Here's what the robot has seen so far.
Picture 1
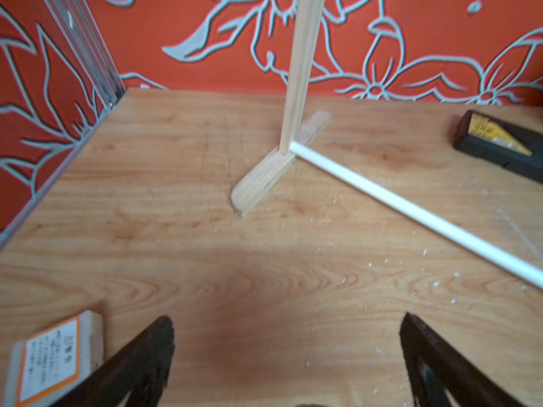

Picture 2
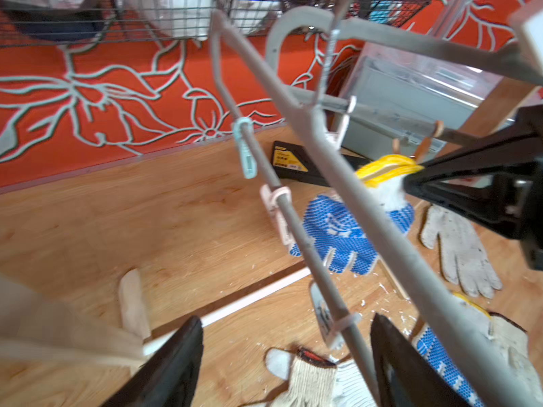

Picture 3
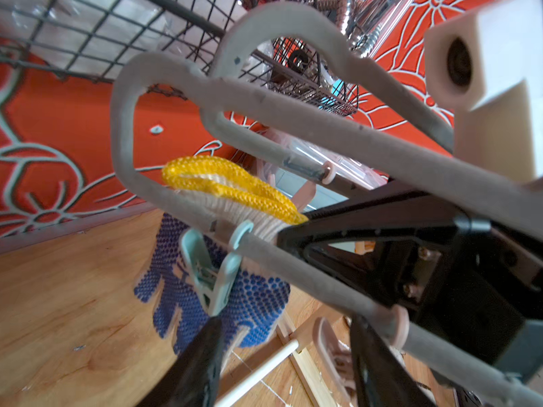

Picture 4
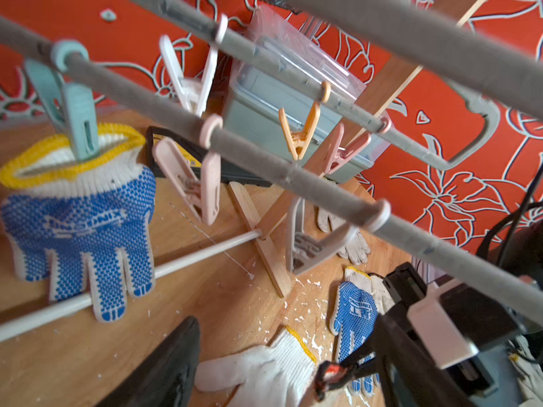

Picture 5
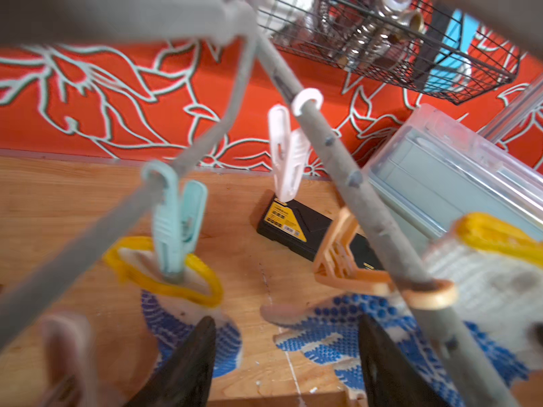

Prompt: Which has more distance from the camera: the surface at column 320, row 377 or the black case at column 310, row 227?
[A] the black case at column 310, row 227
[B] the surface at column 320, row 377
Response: [A] the black case at column 310, row 227

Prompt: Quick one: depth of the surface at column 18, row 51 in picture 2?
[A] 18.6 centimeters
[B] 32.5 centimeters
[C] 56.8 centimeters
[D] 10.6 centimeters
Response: [B] 32.5 centimeters

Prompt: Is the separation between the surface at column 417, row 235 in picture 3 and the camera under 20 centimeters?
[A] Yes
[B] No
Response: [A] Yes

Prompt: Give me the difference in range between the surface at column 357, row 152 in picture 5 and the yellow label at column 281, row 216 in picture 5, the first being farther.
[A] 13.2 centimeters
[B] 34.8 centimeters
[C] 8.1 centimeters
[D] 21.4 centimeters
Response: [A] 13.2 centimeters

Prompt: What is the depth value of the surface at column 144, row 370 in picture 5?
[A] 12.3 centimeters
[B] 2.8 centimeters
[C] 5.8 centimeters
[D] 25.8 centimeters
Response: [D] 25.8 centimeters

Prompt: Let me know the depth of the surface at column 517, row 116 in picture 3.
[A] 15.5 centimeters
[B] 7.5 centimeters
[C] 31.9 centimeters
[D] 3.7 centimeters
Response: [B] 7.5 centimeters

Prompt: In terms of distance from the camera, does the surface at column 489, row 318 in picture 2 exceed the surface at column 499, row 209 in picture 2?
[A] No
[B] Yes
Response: [B] Yes

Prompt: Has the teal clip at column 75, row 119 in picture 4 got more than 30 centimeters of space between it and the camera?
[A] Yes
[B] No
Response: [B] No

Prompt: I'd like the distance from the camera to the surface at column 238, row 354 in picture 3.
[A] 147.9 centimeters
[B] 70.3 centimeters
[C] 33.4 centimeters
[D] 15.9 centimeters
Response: [C] 33.4 centimeters

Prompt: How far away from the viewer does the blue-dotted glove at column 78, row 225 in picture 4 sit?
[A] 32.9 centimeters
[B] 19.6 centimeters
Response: [B] 19.6 centimeters

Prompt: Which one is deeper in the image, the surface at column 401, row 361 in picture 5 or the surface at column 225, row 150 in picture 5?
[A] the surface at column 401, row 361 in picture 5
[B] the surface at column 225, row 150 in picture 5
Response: [B] the surface at column 225, row 150 in picture 5

